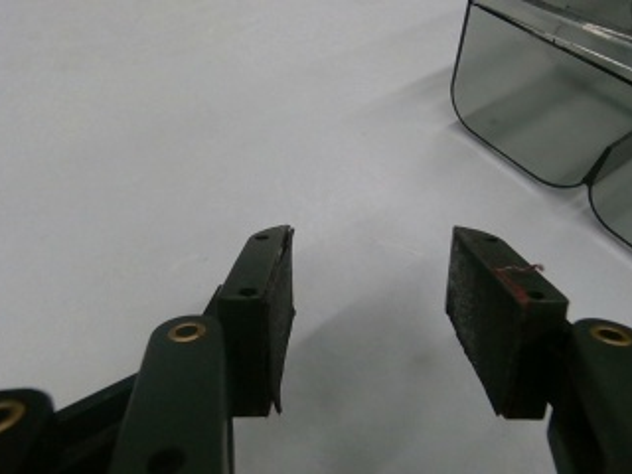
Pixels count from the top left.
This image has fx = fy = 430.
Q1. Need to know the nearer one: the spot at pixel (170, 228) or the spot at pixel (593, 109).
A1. spot at pixel (593, 109)

